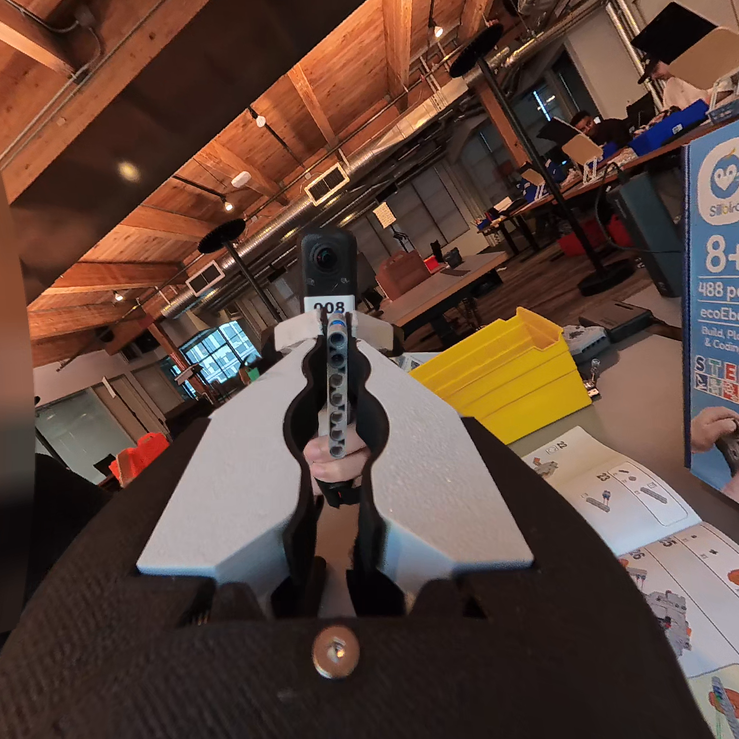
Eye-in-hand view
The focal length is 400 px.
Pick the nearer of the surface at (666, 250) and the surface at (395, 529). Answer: surface at (395, 529)
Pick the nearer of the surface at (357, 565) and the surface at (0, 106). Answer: surface at (357, 565)
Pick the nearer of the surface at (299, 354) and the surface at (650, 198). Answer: surface at (299, 354)
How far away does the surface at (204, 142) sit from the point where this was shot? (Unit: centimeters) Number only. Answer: 273.3
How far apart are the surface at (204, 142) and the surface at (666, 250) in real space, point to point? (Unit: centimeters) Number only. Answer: 300.4
